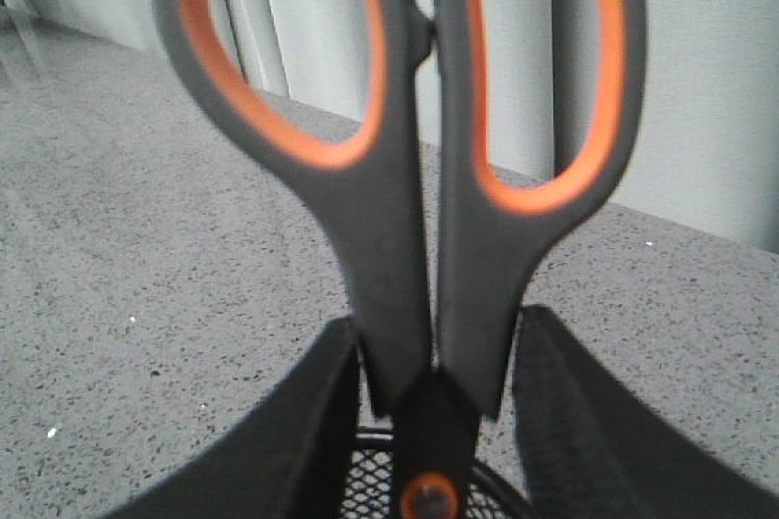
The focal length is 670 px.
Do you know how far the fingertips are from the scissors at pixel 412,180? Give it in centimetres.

4.0 cm

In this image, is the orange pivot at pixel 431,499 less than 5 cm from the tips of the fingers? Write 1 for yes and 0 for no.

1

